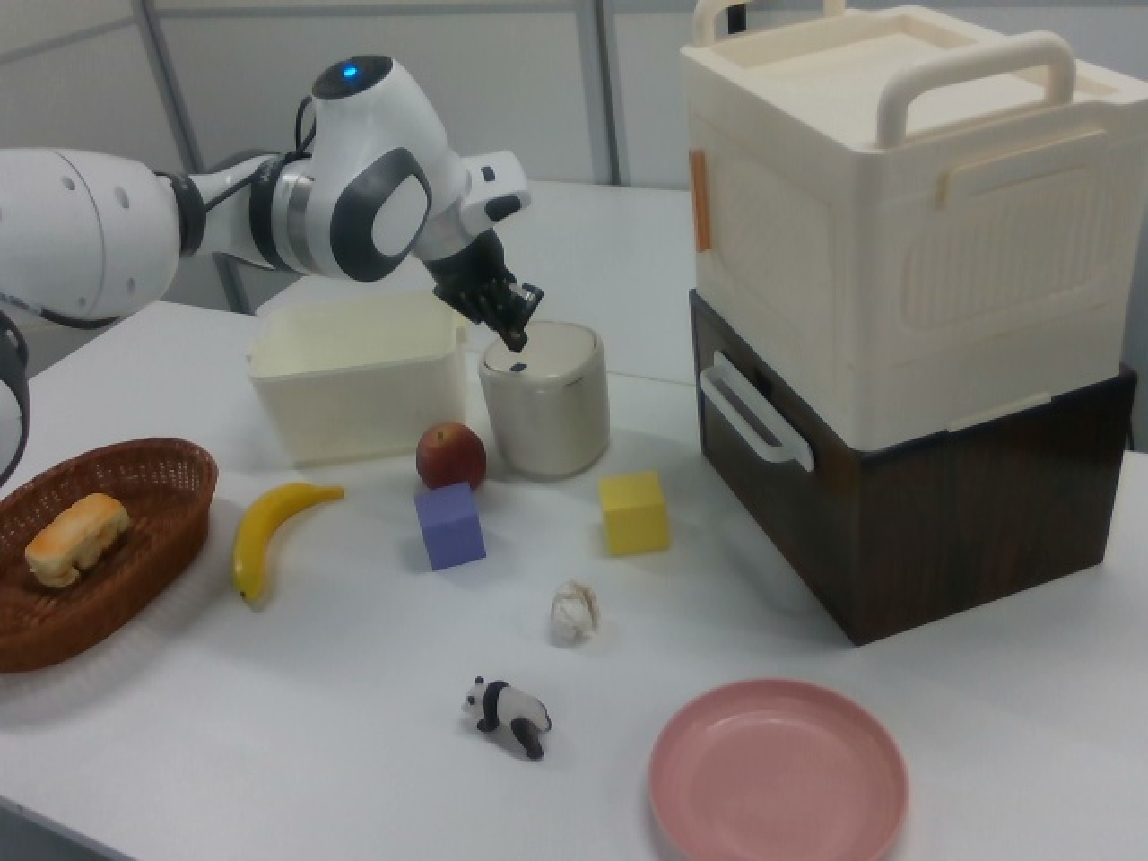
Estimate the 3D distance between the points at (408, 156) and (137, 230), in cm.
26.8
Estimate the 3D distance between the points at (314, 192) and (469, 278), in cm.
19.9
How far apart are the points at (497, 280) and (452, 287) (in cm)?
4.3
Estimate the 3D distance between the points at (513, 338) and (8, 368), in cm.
60.2
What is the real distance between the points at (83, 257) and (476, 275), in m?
0.421
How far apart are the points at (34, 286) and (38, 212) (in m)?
0.042
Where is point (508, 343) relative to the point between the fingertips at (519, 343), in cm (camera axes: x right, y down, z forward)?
-1.1, 0.1, -1.4
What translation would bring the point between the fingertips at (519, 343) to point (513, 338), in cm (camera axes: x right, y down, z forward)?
-0.4, -0.4, -2.3
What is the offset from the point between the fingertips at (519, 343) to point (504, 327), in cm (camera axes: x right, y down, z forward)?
-1.2, -1.3, -4.7
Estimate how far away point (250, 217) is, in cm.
88.8
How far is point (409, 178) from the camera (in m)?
0.877
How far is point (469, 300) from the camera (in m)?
1.075
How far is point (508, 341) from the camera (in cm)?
113.6
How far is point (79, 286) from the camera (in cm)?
65.6
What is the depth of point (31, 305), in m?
0.639
